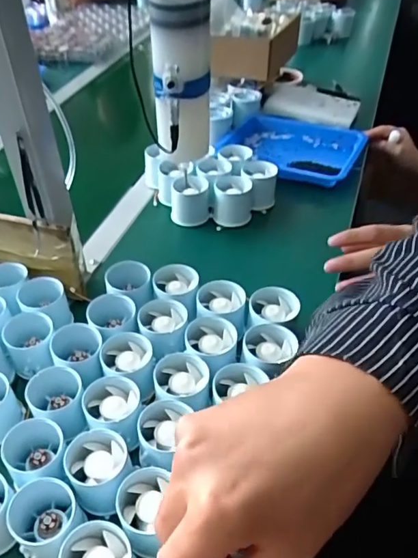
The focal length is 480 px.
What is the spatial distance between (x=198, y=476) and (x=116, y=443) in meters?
0.209

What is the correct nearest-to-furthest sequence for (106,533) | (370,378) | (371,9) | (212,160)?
(370,378), (106,533), (212,160), (371,9)

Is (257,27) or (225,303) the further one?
(257,27)

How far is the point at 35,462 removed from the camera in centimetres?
38.6

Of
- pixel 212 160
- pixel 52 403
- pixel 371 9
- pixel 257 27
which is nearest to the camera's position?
pixel 52 403

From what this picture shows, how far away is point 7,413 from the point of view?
43.4cm

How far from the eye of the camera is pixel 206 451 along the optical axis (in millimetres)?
206

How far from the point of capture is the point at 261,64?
105.3cm

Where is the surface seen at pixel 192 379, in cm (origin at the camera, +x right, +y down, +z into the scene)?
(-1.6, 9.6, 44.3)

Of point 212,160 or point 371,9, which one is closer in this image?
point 212,160

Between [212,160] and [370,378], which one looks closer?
[370,378]

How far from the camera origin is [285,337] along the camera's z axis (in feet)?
1.574

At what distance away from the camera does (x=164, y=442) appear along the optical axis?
1.292 feet

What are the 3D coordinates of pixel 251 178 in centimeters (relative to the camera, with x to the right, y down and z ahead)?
(5.7, -13.9, 70.2)

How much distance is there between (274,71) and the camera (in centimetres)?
113.1

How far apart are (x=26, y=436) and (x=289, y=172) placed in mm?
573

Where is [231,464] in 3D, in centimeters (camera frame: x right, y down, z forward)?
(1.0, 8.0, 20.0)

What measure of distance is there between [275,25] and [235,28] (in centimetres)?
9.4

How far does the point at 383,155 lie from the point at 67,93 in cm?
98.8

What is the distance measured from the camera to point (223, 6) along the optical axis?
109.6 centimetres

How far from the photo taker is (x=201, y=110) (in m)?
0.502

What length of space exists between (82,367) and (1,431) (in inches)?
3.94

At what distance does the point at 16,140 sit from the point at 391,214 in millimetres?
750
